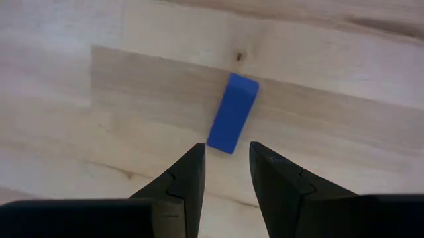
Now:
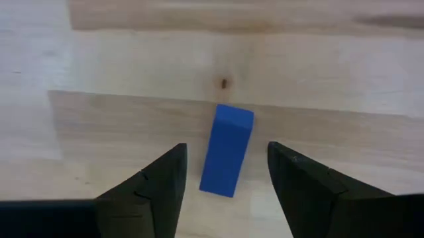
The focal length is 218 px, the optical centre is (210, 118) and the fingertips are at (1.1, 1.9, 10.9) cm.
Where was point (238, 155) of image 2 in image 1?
[241, 119]
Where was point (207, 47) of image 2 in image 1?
[229, 26]
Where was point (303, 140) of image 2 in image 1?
[294, 111]
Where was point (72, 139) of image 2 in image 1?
[103, 90]
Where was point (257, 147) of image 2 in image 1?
[258, 114]
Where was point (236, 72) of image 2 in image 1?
[250, 49]
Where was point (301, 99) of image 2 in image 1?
[297, 77]
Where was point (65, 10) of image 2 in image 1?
out of view
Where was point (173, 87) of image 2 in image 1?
[196, 54]
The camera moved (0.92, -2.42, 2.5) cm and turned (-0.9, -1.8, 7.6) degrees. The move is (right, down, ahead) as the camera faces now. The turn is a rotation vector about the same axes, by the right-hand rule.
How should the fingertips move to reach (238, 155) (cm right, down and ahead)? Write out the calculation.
Same point in image 1: (241, 119)
Lens distortion: small
Corrected for the turn = (241, 119) rotated by (0.9, 1.8, -7.6) degrees = (248, 111)
Parallax in y = 111 - 155 = -44 px
Pixels from centre = 111 - 118 = -7 px
Depth = (focal length * move down - pixels from centre * move ahead) / parallax = (218 * (-2.42) - (-7) * 2.5) / (-44) = (-527.56 - (-17.5)) / (-44) = -510.06 / (-44) = 11.6 cm
Right of the camera = (x - centre x) * depth / focal length = (238 - 210) * 11.6 / 218 = 1.5 cm
Down from the camera = (y - centre y) * depth / focal length = (155 - 118) * 11.6 / 218 = 2.0 cm
Offset = (right, down, depth) - fingertips = (1.5, 2.0, 11.6) - (1.1, 1.9, 10.9) = (0.4, 0.1, 0.7) cm
Between the fingers? maybe
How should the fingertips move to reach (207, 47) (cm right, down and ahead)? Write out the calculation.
Same point in image 1: (229, 26)
Lens distortion: small
Corrected for the turn = (229, 26) rotated by (0.9, 1.8, -7.6) degrees = (223, 20)
Parallax in y = 20 - 47 = -27 px
Pixels from centre = 20 - 118 = -98 px
Depth = (focal length * move down - pixels from centre * move ahead) / parallax = (218 * (-2.42) - (-98) * 2.5) / (-27) = (-527.56 - (-245)) / (-27) = -282.56 / (-27) = 10.5 cm
Right of the camera = (x - centre x) * depth / focal length = (207 - 210) * 10.5 / 218 = -0.1 cm
Down from the camera = (y - centre y) * depth / focal length = (47 - 118) * 10.5 / 218 = -3.4 cm
Offset = (right, down, depth) - fingertips = (-0.1, -3.4, 10.5) - (1.1, 1.9, 10.9) = (-1.2, -5.3, -0.4) cm
Between the fingers? no
